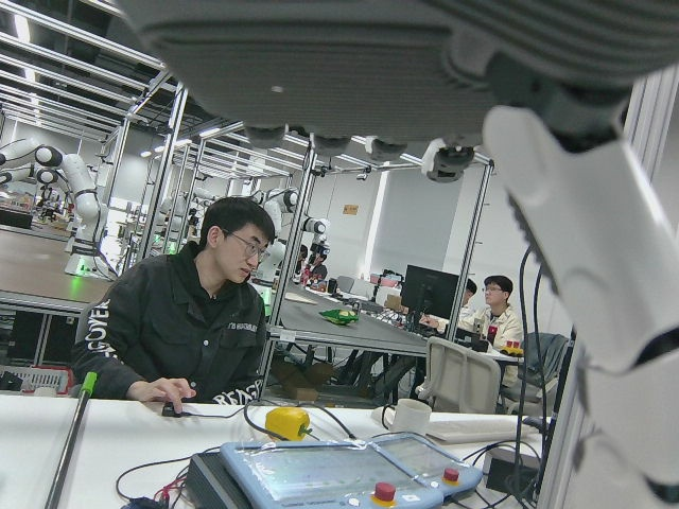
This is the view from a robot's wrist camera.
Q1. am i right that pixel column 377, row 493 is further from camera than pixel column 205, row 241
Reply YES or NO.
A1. NO.

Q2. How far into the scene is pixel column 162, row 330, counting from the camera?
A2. Approximately 1.31 meters.

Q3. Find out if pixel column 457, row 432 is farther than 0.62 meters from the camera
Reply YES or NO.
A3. YES.

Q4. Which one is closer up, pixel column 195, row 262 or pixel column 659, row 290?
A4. Pixel column 659, row 290.

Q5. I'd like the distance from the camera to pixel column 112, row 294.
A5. Approximately 1.34 meters.

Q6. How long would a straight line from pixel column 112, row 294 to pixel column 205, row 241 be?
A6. Approximately 0.28 meters.

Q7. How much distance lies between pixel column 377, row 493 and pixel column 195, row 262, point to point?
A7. Approximately 0.91 meters.

